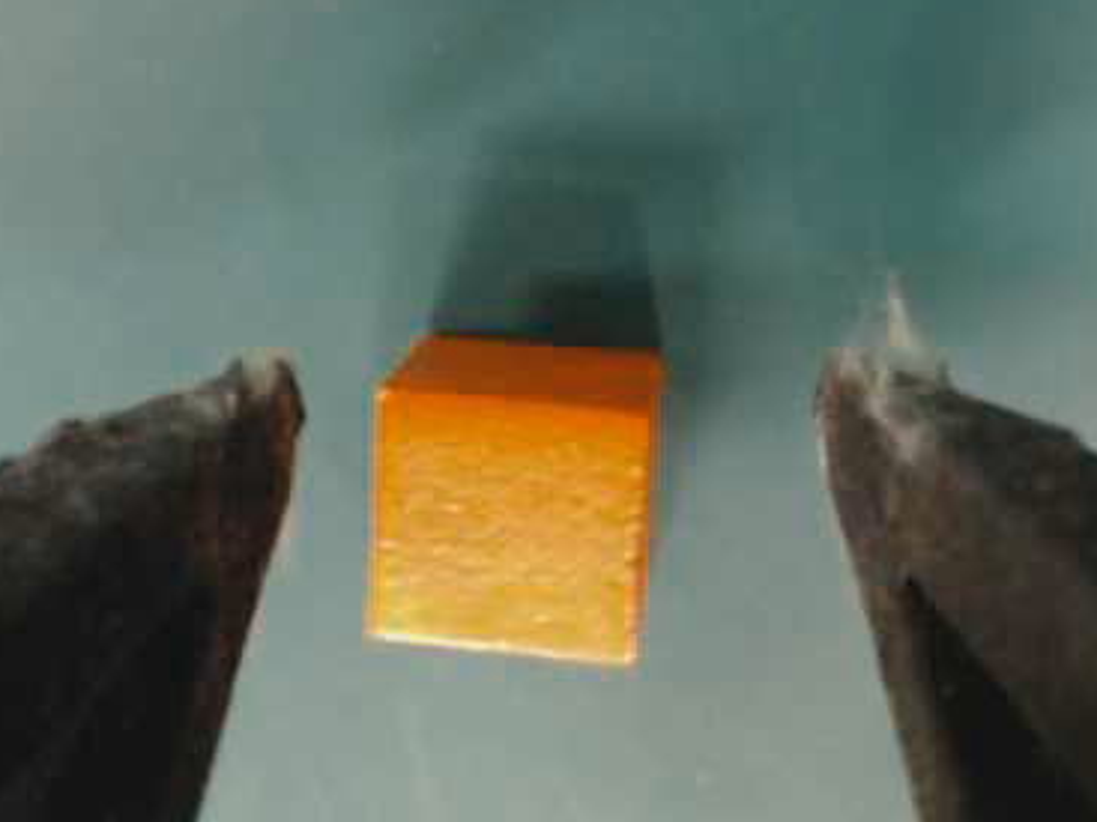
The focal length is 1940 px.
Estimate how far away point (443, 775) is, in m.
0.212
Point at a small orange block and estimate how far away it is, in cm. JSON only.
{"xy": [518, 449], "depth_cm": 17.6}
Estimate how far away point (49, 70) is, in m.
0.197
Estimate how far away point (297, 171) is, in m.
0.197
